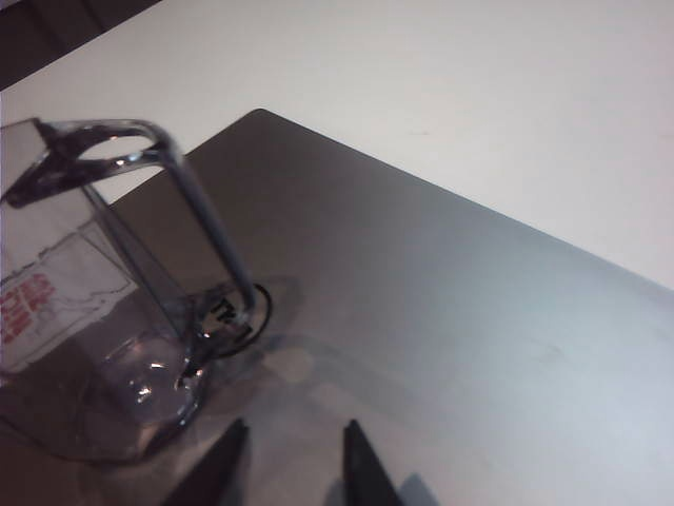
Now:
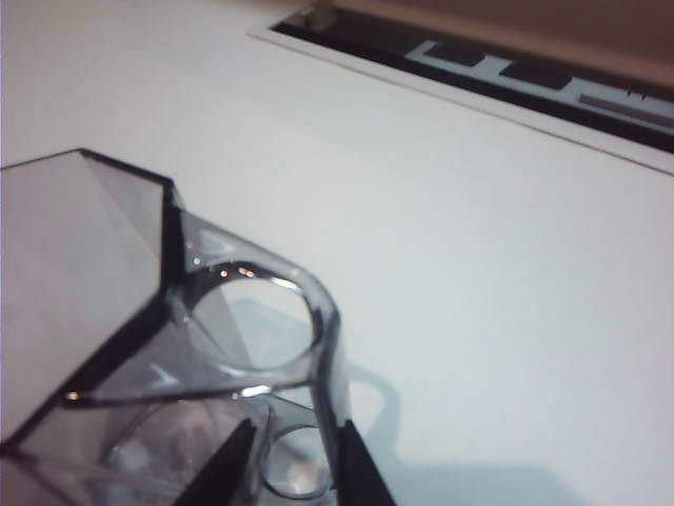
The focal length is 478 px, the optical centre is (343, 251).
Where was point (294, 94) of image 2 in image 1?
out of view
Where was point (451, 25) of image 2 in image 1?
out of view
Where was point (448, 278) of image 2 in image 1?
out of view
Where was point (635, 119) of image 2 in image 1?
out of view
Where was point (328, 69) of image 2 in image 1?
out of view
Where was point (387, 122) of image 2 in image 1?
out of view
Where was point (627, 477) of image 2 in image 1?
out of view
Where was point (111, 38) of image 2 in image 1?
out of view
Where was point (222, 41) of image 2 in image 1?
out of view
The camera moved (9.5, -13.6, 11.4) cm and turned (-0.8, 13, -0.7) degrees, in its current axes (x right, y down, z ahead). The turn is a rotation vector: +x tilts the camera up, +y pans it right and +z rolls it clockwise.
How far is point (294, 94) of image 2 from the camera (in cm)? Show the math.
Match in image 1: out of view, so can't triangulate
Depth ~ 32.8 cm
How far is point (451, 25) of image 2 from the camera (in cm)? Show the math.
Match in image 1: out of view, so can't triangulate
Depth ~ 36.4 cm
